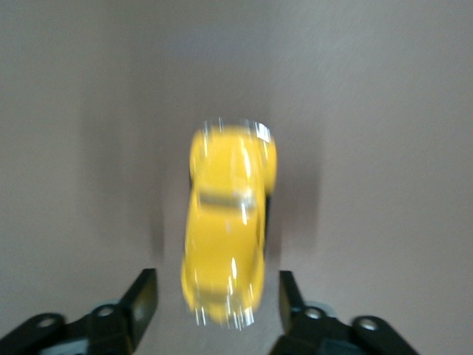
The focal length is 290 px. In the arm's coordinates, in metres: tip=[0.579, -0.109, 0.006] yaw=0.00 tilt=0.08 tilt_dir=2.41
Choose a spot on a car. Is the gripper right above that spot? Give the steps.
Car: pixel (233, 157)
Where the gripper would land: (219, 282)
Error right in the picture ≈ 0.011 m
Error up in the picture ≈ 0.071 m
Picture right, in the arm's axes = (cos(yaw), sin(yaw)) = (cos(0.00), sin(0.00)) = (1.000, 0.000)
Picture up, in the arm's axes = (-sin(yaw), cos(yaw)) = (0.000, 1.000)
Move = error right · picture right + error up · picture up = 0.011 · (1.000, 0.000) + 0.071 · (0.000, 1.000) = (0.011, 0.071) m
Goal = tip + move = (0.579, -0.109) + (0.011, 0.071) = (0.590, -0.038) m
Distance to move = √(0.011² + 0.071²) = 0.072 m
Lined up (within 0.02 m)? 0.072 ≥ 0.02, so no
